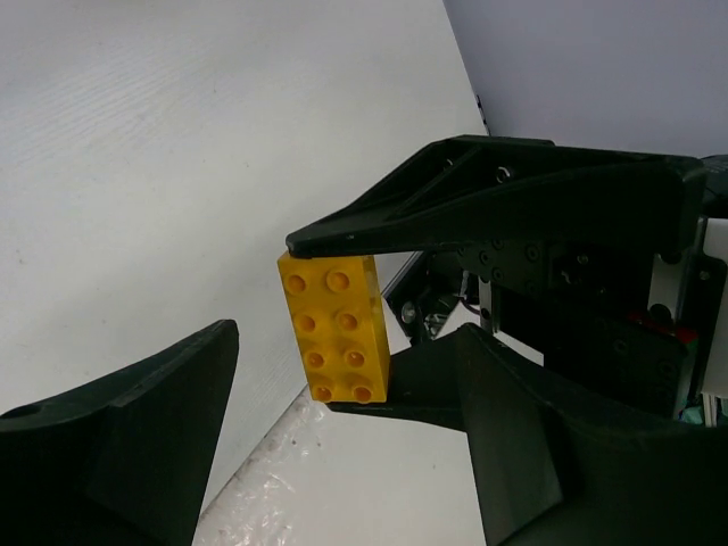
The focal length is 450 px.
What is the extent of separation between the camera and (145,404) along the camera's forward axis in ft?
0.286

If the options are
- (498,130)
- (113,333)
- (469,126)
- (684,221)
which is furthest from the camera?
(498,130)

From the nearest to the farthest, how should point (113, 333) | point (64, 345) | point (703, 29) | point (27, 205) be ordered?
point (27, 205), point (64, 345), point (113, 333), point (703, 29)

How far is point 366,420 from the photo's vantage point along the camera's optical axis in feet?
1.807

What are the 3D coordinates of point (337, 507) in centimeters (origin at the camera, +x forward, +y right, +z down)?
(52.6, -2.6, 27.1)

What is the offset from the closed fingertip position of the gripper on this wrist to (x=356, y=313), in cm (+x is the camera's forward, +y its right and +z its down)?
(1.0, 0.5, -0.5)

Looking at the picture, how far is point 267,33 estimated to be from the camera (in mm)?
418

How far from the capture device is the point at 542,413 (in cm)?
7.6

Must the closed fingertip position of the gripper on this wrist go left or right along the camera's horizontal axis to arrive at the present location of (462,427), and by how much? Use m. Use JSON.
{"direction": "right", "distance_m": 0.046}

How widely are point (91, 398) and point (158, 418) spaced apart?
1.5 cm

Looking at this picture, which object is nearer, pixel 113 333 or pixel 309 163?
pixel 113 333

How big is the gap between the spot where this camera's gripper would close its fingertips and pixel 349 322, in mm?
13

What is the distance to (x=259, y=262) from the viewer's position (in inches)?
16.94

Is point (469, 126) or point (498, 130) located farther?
point (498, 130)

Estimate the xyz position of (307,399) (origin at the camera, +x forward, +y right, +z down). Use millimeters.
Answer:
(484, -56, 130)

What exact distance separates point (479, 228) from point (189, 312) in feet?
1.023

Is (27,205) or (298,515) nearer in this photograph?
(27,205)

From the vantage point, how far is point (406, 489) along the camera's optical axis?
61.7 centimetres

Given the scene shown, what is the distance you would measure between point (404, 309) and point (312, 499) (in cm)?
24.8

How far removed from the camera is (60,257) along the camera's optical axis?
314 mm

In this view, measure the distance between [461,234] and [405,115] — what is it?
469 millimetres

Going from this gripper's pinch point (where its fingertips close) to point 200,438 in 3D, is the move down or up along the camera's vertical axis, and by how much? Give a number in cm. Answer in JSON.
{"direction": "down", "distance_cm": 2.5}

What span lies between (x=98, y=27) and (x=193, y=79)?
7.4 cm

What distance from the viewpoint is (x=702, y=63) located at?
20.87 inches

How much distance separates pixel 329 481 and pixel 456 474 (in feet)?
0.926

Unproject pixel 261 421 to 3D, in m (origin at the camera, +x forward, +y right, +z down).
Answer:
(0.444, -0.098, 0.141)

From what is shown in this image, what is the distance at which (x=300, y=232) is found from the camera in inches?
6.36
